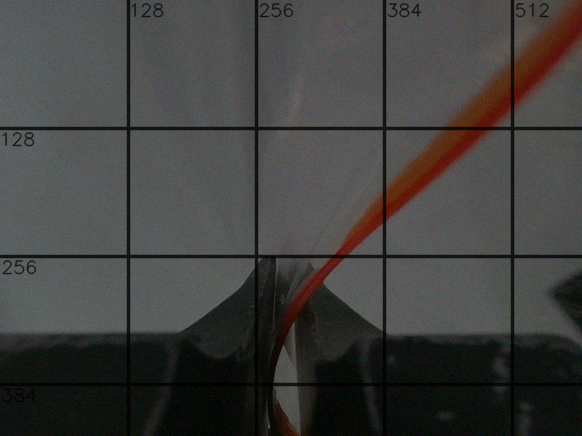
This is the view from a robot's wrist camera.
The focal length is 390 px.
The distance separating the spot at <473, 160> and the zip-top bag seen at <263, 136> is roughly 0.20 meters.
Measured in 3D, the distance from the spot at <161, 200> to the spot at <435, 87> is 0.27 meters.
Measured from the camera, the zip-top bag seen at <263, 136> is 0.35 meters away.
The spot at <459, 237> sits 0.37 meters from the camera.
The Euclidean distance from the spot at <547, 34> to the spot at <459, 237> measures 0.20 meters.
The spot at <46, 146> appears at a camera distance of 0.34 meters.
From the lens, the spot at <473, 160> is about 0.36 meters away.
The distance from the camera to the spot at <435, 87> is 0.36 meters.
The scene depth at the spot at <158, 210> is 0.35 meters.
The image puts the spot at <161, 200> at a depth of 0.35 meters.
